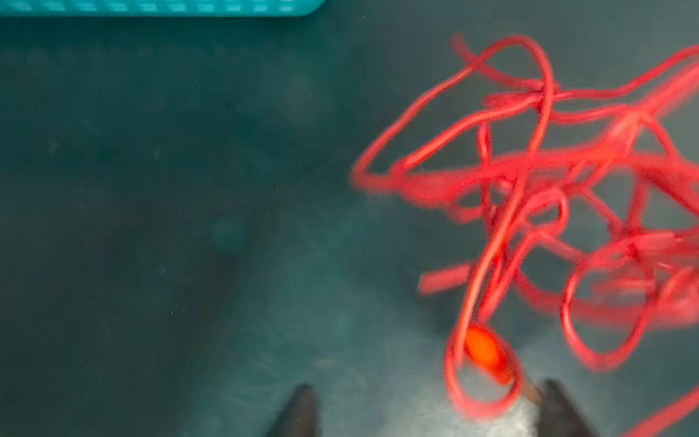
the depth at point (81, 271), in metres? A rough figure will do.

0.20m

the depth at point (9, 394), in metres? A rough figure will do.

0.20m

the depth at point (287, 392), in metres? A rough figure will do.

0.21m

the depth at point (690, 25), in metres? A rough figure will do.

0.25m

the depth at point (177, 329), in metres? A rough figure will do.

0.21m

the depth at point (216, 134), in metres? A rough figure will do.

0.22m

